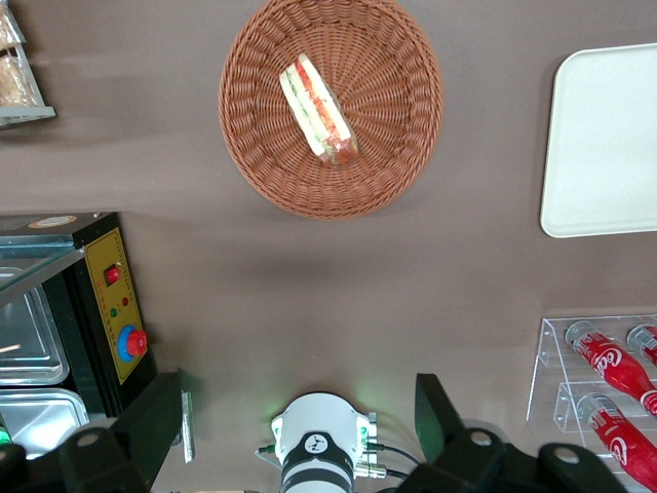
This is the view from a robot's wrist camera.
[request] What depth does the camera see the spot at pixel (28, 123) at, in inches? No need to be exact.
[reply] 23 in
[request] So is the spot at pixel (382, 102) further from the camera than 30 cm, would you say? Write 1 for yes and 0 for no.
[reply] 1
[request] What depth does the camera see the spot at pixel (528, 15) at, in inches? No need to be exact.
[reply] 21 in
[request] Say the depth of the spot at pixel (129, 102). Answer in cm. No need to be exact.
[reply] 57 cm
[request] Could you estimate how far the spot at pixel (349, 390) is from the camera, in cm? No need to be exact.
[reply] 75 cm
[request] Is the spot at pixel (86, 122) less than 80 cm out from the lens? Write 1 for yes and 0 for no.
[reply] 1
